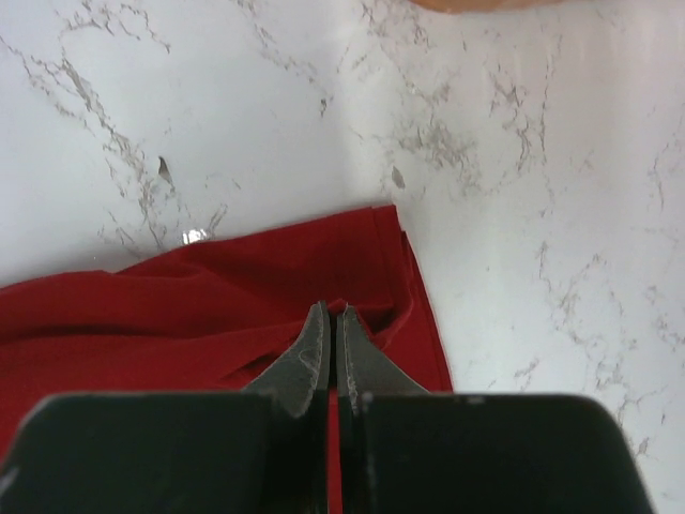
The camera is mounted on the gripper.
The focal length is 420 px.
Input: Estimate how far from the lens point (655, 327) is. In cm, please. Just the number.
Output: 24.5
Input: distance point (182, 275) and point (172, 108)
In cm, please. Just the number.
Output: 8.9
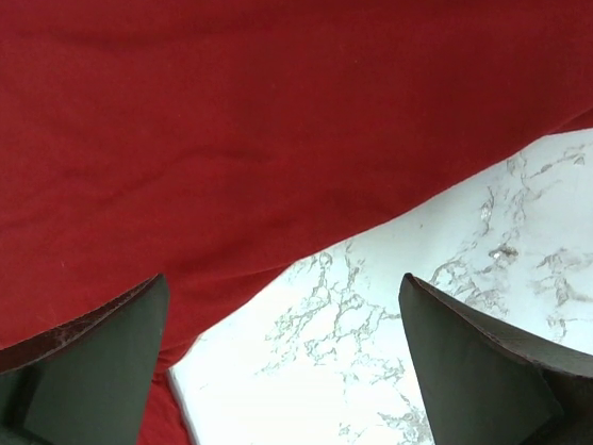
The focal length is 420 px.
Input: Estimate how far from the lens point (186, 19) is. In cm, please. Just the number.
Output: 23.3
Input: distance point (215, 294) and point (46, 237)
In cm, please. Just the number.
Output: 14.4
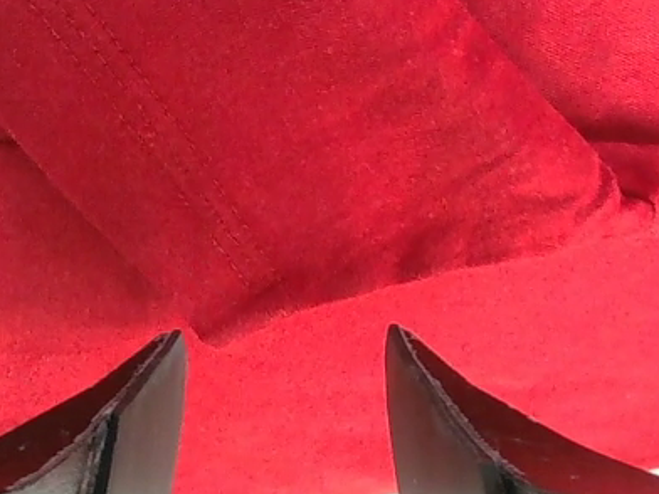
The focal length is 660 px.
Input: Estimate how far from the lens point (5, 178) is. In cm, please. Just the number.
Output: 12.4
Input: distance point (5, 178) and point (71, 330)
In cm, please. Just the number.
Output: 4.1
